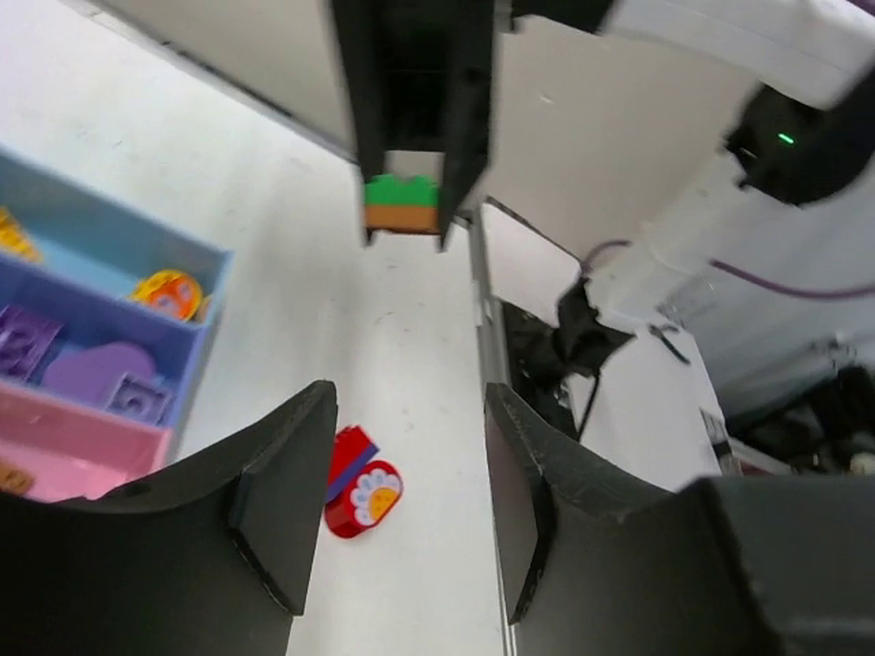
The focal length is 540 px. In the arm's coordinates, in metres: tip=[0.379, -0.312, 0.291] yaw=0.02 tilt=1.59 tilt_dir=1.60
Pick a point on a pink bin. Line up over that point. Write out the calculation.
Pink bin: at (79, 451)
Where the gripper would land: (149, 600)
Error right in the image ~ -0.069 m
Error up in the image ~ 0.070 m
Image right, in the arm's axes = (cos(yaw), sin(yaw)) = (cos(0.02), sin(0.02)) = (1.000, 0.020)
Image up, in the arm's axes = (-sin(yaw), cos(yaw)) = (-0.020, 1.000)
Move = error right * image right + error up * image up = -0.069 * (1.000, 0.020) + 0.070 * (-0.020, 1.000) = (-0.070, 0.069) m
Target = tip + move = (0.379, -0.312) + (-0.070, 0.069) = (0.309, -0.243) m
Distance to move = sqrt((-0.070)**2 + 0.069**2) = 0.098 m
Lined up to begin with (within 0.02 m)? 0.098 >= 0.02, so no
